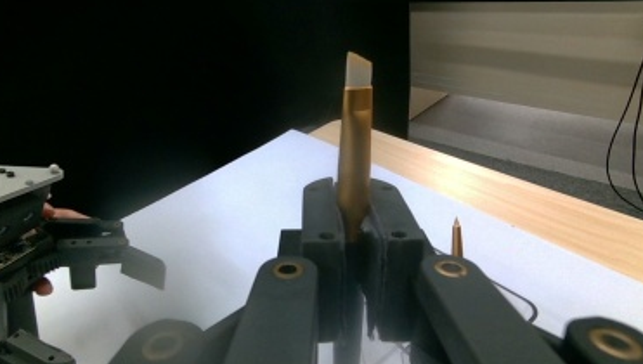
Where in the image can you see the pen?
(356,143)

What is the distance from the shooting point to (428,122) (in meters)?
1.966

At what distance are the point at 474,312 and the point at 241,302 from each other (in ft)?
1.103

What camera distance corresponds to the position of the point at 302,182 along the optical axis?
51.4cm

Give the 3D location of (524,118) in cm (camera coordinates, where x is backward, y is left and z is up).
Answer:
(-180.4, -96.4, 30.1)

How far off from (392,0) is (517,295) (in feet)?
3.564

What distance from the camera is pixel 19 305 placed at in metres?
0.251

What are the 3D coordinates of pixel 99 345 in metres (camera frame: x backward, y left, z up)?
(-0.350, 0.211, -0.156)

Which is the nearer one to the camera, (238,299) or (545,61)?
(238,299)

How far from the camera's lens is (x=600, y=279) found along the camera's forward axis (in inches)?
12.23

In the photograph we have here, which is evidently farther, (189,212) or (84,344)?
(189,212)

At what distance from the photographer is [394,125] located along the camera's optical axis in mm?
1426

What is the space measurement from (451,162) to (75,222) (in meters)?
0.447

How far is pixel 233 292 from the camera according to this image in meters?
0.375

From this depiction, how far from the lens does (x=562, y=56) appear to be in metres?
1.258

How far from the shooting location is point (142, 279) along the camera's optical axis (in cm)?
29.6

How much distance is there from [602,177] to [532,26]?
0.606m

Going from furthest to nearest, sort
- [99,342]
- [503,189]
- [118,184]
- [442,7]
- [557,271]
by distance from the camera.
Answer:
1. [442,7]
2. [118,184]
3. [503,189]
4. [99,342]
5. [557,271]
